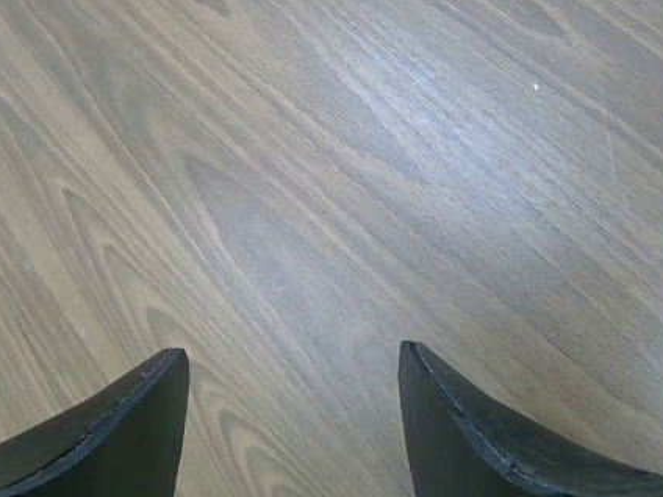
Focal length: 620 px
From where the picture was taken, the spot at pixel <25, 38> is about 36.5 cm away.
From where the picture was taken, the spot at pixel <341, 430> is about 25.0 cm away.
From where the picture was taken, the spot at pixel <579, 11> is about 23.2 cm away.
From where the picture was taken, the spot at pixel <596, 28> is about 22.8 cm away.
